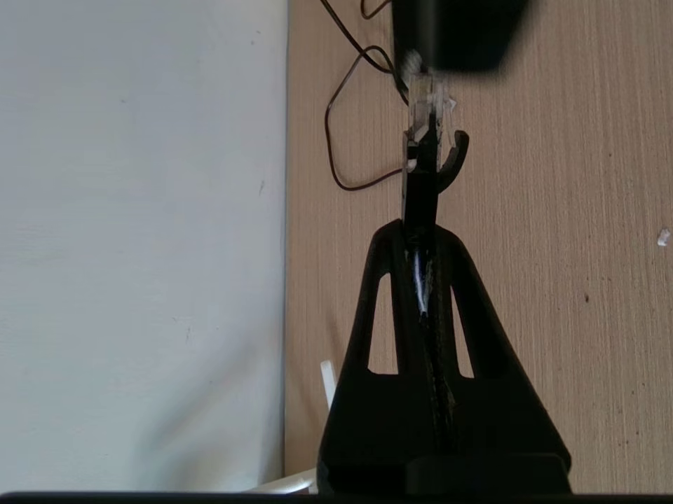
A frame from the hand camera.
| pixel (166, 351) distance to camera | 432mm |
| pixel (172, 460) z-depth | 430mm |
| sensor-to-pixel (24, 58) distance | 375mm |
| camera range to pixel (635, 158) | 301mm |
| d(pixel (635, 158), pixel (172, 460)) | 458mm |
